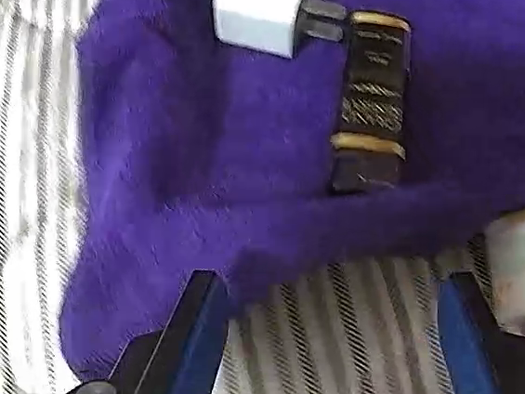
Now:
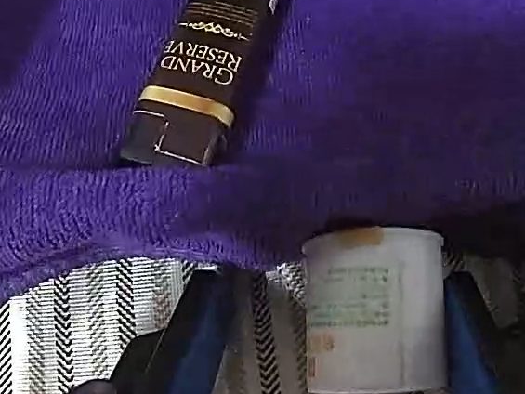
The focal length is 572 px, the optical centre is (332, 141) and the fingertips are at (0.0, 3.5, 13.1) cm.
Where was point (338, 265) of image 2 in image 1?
[509, 237]
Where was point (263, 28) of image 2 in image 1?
[404, 85]
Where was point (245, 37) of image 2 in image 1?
[397, 94]
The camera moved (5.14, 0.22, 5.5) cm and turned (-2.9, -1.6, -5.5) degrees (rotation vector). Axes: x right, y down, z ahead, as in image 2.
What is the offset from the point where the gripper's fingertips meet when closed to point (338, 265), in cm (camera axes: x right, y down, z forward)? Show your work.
Same point in image 1: (509, 237)
Lens distortion: small
With the camera's turn undone = (509, 237) rotated by (2.9, 1.6, 5.5) degrees = (516, 225)
Shift in x = 516 - 338 = 178 px
Pixels from centre = 516 - 332 = 184 px
Depth = (focal length * move right - pixels from centre * move ahead) / shift = (572 * 5.14 - 184 * 5.5) / 178 = (2940.08 - 1012) / 178 = 1928.08 / 178 = 10.8 cm
Right of the camera = (x - centre x) * depth / focal length = (338 - 332) * 10.8 / 572 = 0.1 cm
Down from the camera = (y - centre y) * depth / focal length = (265 - 141) * 10.8 / 572 = 2.3 cm
From the fingertips = (right, down, depth) - fingertips = (0.1, 2.3, 10.8) - (0.0, 3.5, 13.1) = (0.1, -1.2, -2.3) cm
Between the fingers? maybe
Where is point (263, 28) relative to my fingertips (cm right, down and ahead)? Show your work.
Same point in image 1: (404, 85)
Lens distortion: small
With the camera's turn undone = (404, 85) rotated by (2.9, 1.6, 5.5) degrees = (427, 63)
Shift in x = 427 - 263 = 164 px
Pixels from centre = 427 - 332 = 95 px
Depth = (focal length * move right - pixels from centre * move ahead) / shift = (572 * 5.14 - 95 * 5.5) / 164 = (2940.08 - 522.5) / 164 = 2417.58 / 164 = 14.7 cm
Right of the camera = (x - centre x) * depth / focal length = (263 - 332) * 14.7 / 572 = -1.8 cm
Down from the camera = (y - centre y) * depth / focal length = (28 - 141) * 14.7 / 572 = -2.9 cm
From the fingertips = (right, down, depth) - fingertips = (-1.8, -2.9, 14.7) - (0.0, 3.5, 13.1) = (-1.8, -6.4, 1.6) cm
Between the fingers? no
